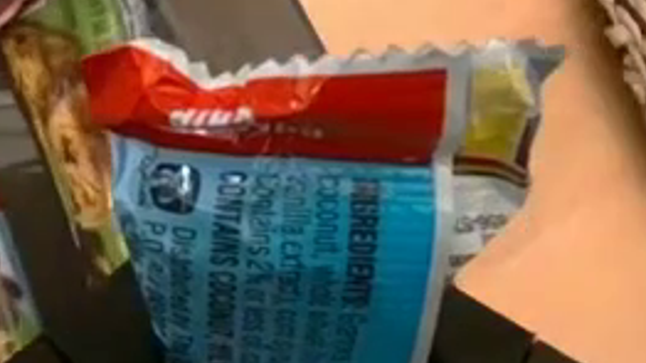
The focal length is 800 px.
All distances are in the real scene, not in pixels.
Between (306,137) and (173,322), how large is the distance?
0.02m

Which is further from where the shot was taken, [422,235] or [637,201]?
[637,201]

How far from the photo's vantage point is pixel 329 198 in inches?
2.66

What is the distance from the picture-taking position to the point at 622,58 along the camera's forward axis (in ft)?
0.83

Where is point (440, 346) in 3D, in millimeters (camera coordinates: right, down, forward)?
(10, 15, 77)

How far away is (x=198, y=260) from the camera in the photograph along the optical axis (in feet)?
0.23

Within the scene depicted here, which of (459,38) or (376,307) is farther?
(459,38)

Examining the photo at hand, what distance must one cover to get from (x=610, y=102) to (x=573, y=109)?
1.3 centimetres

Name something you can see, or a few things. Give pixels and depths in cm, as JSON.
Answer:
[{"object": "blue foil-wrapped bar", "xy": [287, 346], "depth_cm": 7.3}]

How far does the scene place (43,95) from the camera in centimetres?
15.6

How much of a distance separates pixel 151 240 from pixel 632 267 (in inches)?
8.23

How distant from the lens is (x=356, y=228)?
6.8 centimetres

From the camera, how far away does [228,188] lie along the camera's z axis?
0.07 meters

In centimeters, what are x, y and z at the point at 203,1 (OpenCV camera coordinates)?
(-3.1, -4.6, 20.0)

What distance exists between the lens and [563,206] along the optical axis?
0.802 ft

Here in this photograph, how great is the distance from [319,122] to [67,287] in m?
0.11

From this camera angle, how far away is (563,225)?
24.4 cm
